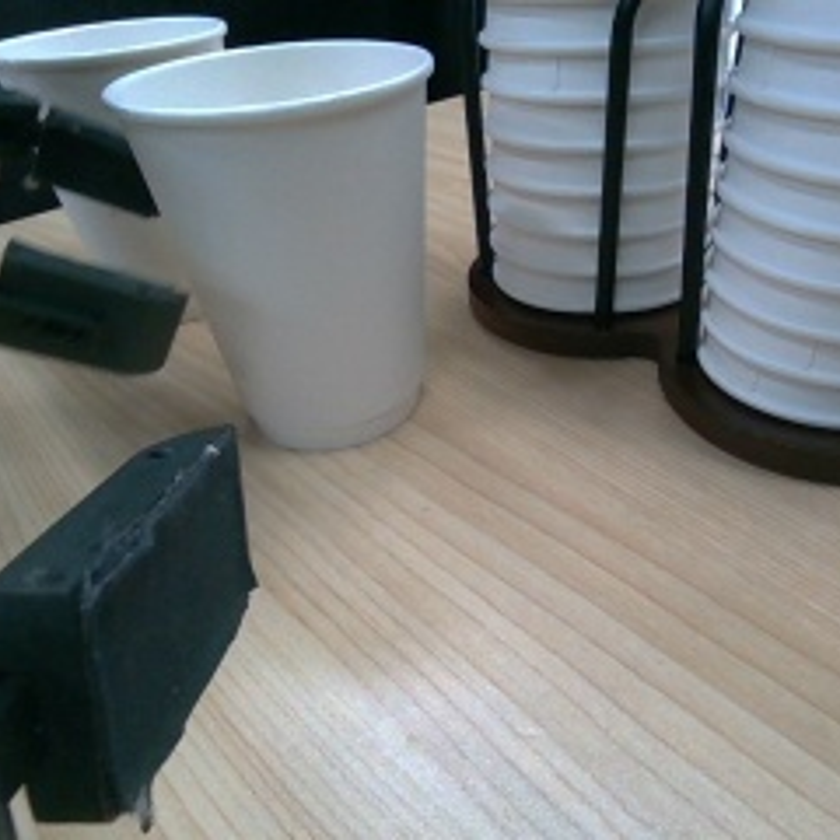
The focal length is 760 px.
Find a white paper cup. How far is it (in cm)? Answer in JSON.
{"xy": [271, 131], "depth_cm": 18.2}
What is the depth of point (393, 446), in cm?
24.7
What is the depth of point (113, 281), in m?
0.17
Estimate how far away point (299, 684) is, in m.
0.18
